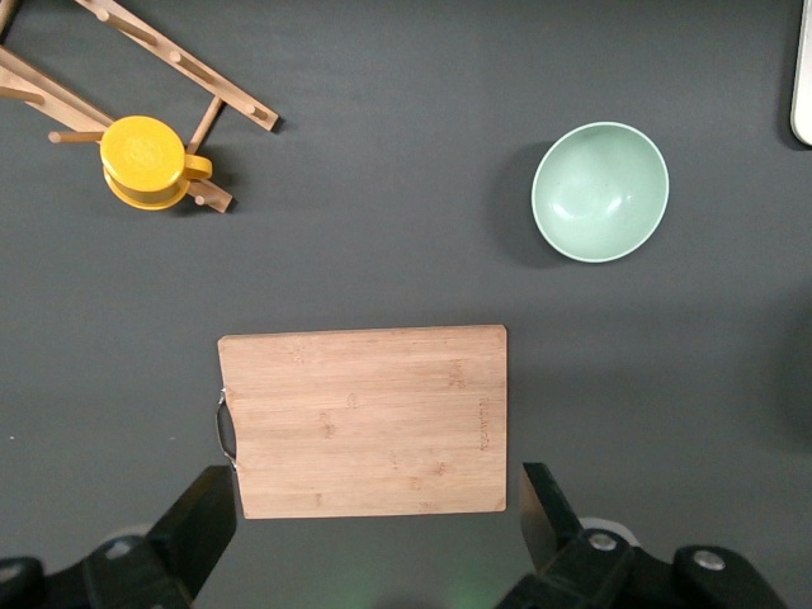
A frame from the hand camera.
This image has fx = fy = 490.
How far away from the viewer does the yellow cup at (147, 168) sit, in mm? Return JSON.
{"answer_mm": 429}
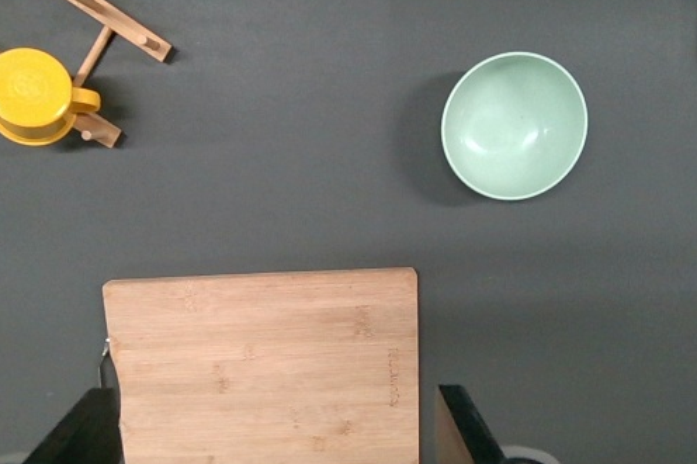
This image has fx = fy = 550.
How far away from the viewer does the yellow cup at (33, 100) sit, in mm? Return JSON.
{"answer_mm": 448}
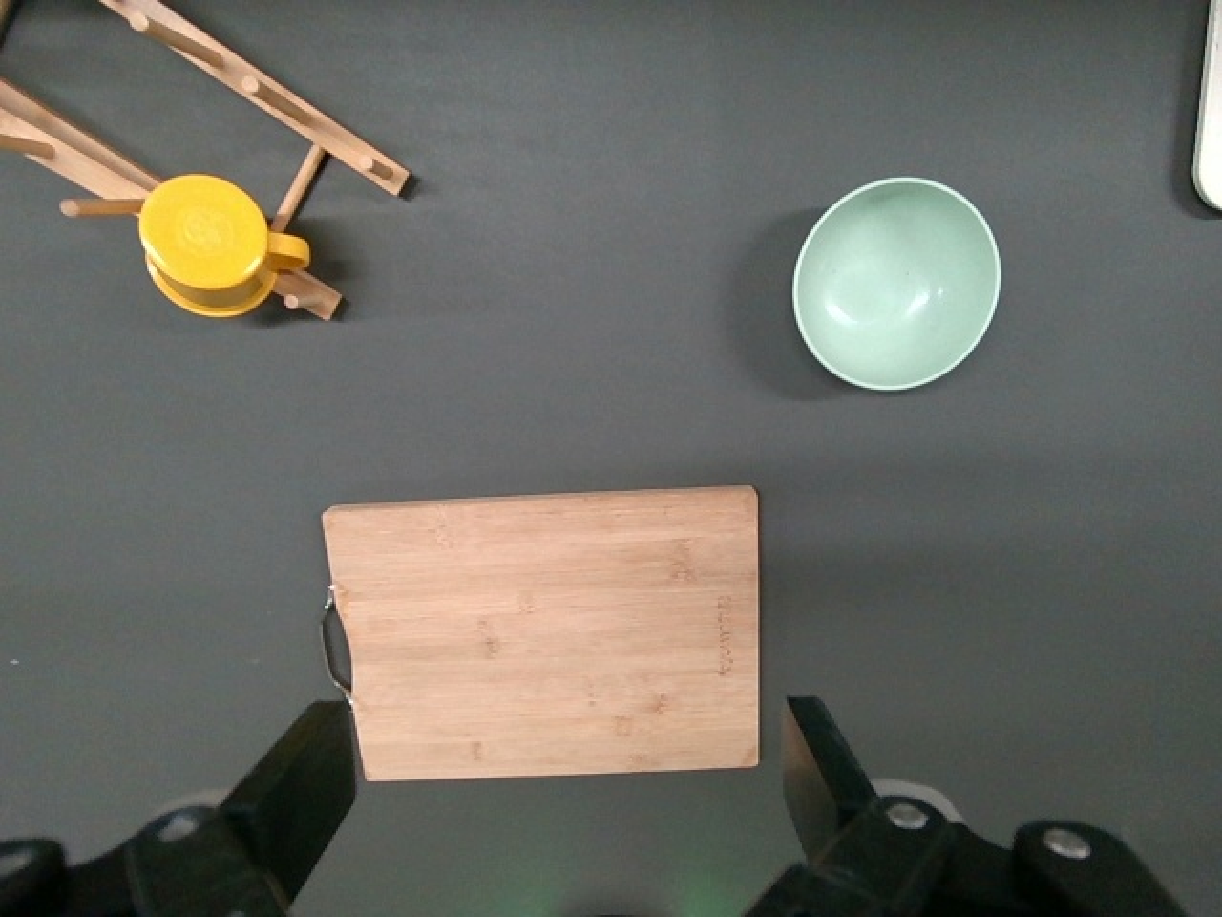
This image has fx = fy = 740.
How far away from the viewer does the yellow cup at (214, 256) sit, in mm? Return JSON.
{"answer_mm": 428}
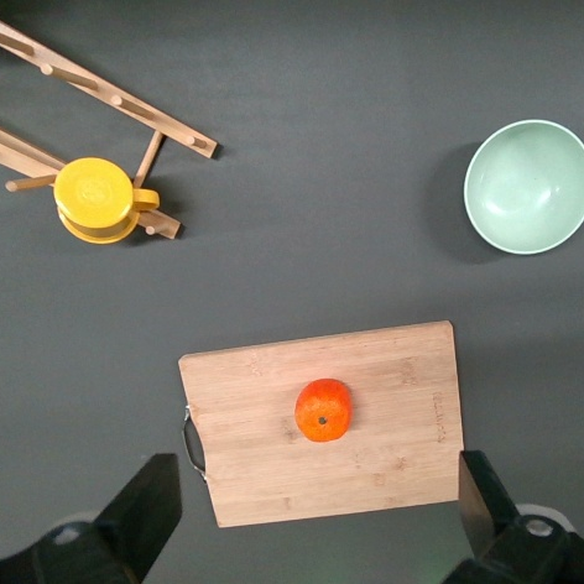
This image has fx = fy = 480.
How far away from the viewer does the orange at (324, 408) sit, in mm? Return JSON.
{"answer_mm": 530}
